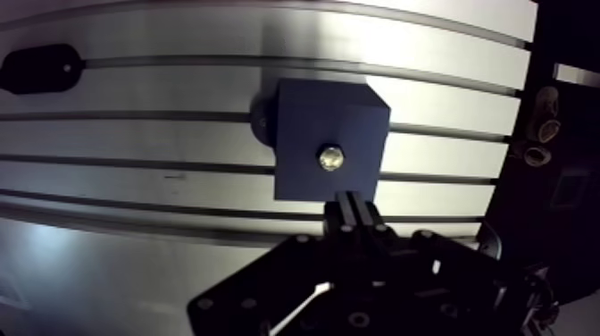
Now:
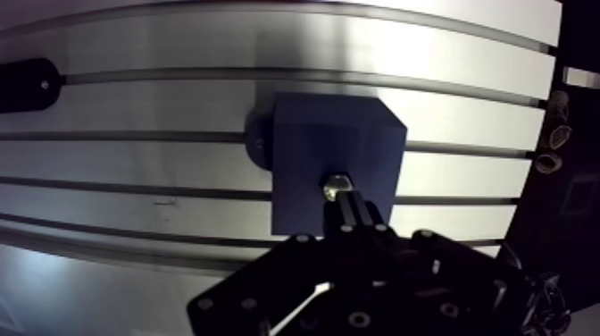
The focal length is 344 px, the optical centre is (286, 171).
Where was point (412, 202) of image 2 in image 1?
[395, 178]
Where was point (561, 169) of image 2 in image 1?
[549, 162]
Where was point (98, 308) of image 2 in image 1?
[106, 280]
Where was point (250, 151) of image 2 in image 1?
[255, 129]
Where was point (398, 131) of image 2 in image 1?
[383, 112]
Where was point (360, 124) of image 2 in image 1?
[350, 105]
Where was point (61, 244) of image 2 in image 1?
[72, 218]
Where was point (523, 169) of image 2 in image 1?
[501, 152]
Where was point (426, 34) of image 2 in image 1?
[411, 29]
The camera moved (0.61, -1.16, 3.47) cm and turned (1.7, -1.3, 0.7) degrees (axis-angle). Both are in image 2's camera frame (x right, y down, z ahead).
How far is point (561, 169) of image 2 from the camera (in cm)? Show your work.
Match in image 1: (549, 162)
Lens distortion: too large to triangulate
Depth by eye ≈ 133.5 cm
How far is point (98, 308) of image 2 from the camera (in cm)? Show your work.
Match in image 1: (106, 280)
Lens distortion: too large to triangulate
Depth by eye ≈ 33.6 cm
